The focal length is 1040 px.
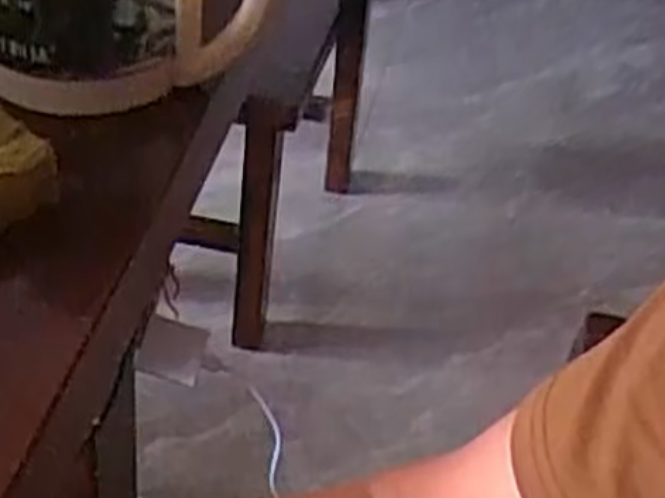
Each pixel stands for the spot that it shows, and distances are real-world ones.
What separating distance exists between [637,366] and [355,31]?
6.191ft

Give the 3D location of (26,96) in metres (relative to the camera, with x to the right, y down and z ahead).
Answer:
(-0.207, -0.104, 0.688)

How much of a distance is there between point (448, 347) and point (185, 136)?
3.084 ft

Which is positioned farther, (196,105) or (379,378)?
(379,378)

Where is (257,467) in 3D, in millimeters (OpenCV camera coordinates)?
(-99, 289, 1363)

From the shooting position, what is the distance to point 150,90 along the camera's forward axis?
704 mm

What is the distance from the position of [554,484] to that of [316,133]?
1.665 m

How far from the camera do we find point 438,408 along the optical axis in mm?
1545

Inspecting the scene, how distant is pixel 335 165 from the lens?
7.220 feet

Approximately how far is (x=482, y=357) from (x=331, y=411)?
0.936 feet

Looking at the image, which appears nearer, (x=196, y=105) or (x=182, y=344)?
(x=196, y=105)

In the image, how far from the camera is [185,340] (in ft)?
2.943

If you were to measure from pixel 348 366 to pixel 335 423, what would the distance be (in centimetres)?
10.9

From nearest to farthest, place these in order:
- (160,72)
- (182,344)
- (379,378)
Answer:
(160,72) → (182,344) → (379,378)

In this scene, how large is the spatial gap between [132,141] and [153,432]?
814 millimetres

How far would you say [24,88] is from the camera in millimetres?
677

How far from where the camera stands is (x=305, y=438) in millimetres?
1459

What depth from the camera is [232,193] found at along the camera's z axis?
1836 millimetres

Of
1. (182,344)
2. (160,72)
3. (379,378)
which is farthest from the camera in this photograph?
(379,378)

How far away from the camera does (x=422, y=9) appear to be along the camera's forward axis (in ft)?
9.387

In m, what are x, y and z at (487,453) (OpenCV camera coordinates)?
(0.055, 0.075, 0.389)

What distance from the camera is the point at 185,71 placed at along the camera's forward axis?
0.711 m
